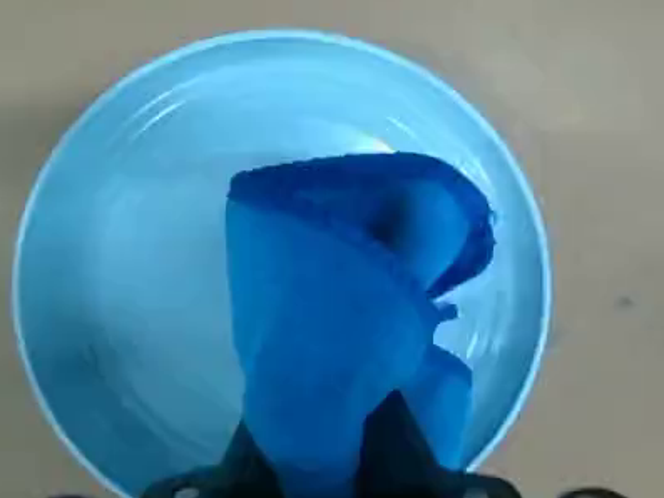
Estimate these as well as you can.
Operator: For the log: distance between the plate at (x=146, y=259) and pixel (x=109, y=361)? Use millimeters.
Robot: about 43 millimeters
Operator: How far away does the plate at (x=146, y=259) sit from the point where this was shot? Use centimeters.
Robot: about 25.8 centimeters
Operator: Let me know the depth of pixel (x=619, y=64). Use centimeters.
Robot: about 25.1 centimeters
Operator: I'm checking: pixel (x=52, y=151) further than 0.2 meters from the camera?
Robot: yes
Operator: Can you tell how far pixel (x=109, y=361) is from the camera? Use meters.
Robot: about 0.263 meters
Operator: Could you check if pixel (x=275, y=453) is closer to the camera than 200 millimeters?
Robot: yes
